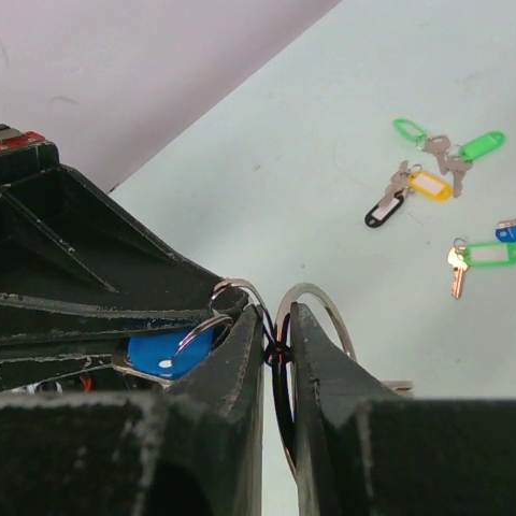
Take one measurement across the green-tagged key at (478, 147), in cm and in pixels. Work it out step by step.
Physical size ≈ 4.8 cm
Edge pixels: (461, 156), (503, 135)
Size in the image = √((503 − 461)² + (156 − 135)²) = 47 px
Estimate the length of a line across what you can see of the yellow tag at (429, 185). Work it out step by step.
Physical size ≈ 4.5 cm
Edge pixels: (412, 176), (450, 196)
Size in the image = √((450 − 412)² + (196 − 176)²) = 43 px
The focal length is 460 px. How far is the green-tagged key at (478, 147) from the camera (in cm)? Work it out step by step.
Distance from the camera = focal length × physical size ÷ size in the image = 460 × 4.8 ÷ 47 = 47.0 cm
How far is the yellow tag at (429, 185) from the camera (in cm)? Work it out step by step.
Distance from the camera = focal length × physical size ÷ size in the image = 460 × 4.5 ÷ 43 = 48.1 cm
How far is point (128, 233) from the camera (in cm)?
15.3
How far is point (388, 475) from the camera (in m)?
0.038
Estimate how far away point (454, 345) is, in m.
0.391
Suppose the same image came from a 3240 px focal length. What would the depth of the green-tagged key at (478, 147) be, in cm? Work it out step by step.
Distance from the camera = focal length × physical size ÷ size in the image = 3240 × 4.8 ÷ 47 = 330.9 cm
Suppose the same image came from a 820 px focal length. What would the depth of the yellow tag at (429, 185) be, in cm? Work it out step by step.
Distance from the camera = focal length × physical size ÷ size in the image = 820 × 4.5 ÷ 43 = 85.8 cm
